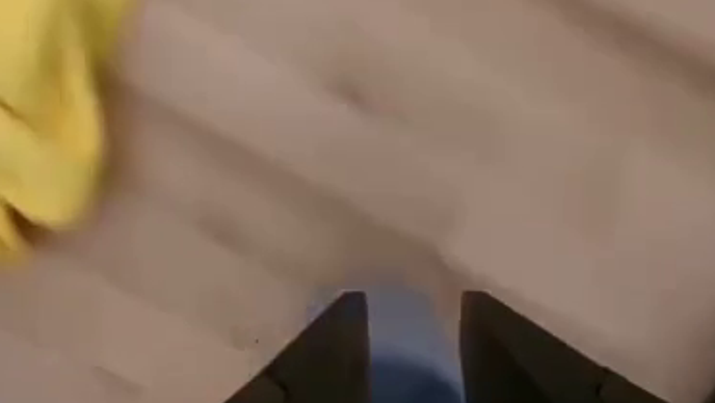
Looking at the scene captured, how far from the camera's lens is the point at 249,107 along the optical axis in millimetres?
301

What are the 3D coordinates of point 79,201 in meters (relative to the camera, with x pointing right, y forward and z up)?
(-0.128, 0.288, 0.000)

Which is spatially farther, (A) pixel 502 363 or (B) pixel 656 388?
(B) pixel 656 388

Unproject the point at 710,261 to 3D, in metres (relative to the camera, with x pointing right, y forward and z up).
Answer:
(0.179, 0.314, -0.030)

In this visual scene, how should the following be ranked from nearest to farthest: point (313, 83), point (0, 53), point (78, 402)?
1. point (0, 53)
2. point (313, 83)
3. point (78, 402)

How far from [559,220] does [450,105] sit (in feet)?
0.26

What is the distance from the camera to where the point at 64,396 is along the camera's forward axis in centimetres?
33.7

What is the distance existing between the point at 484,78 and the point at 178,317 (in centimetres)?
19.7

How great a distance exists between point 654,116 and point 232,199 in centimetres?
20.9

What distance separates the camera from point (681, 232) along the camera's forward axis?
31.0 centimetres

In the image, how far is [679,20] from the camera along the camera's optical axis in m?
0.29

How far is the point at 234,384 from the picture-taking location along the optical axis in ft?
1.09

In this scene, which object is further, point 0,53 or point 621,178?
point 621,178

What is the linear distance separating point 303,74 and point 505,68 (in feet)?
0.31

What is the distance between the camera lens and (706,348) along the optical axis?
32.4 cm

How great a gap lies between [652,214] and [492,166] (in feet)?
0.28

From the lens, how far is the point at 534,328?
88mm

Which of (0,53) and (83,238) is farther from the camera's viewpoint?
(83,238)

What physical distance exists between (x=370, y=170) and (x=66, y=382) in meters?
0.20

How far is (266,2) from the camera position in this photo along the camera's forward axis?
11.44 inches

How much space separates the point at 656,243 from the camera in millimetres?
312

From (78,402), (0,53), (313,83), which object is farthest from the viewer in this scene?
(78,402)

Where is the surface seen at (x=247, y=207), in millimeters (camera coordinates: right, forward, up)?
(-55, 312, -3)
